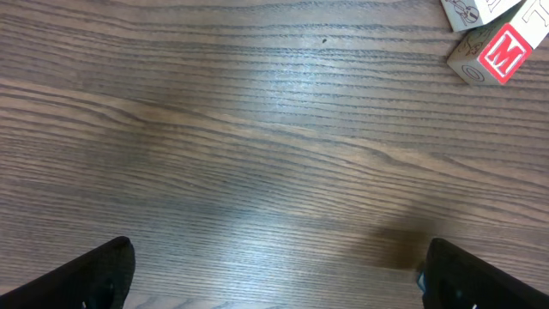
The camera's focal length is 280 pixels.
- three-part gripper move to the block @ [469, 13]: Right 133 millimetres, up 76 millimetres, forward 141 millimetres
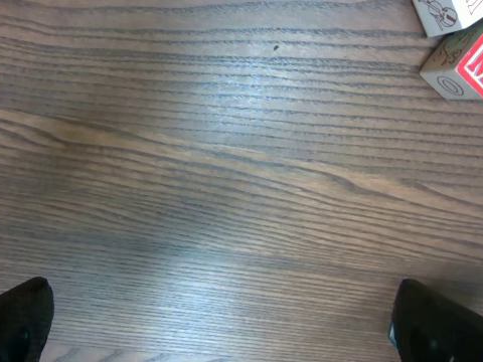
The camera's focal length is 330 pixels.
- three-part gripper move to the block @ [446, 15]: Right 133 millimetres, up 76 millimetres, forward 141 millimetres
